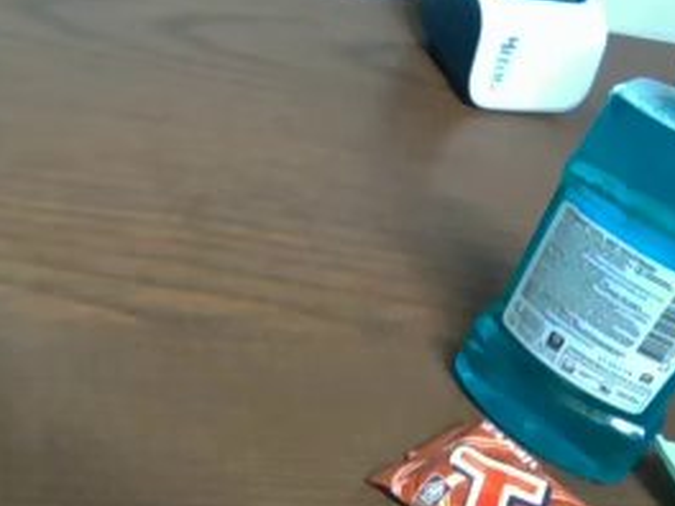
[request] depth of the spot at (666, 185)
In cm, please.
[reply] Roughly 24.5 cm.
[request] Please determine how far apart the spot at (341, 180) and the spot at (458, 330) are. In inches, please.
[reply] 4.3 in or so.
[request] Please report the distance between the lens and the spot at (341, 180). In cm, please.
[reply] The depth is 41.9 cm.
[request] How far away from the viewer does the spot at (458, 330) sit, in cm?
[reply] Looks like 35.2 cm.
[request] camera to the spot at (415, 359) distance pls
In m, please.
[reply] Depth: 0.333 m.
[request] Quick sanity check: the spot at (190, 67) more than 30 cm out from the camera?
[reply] yes
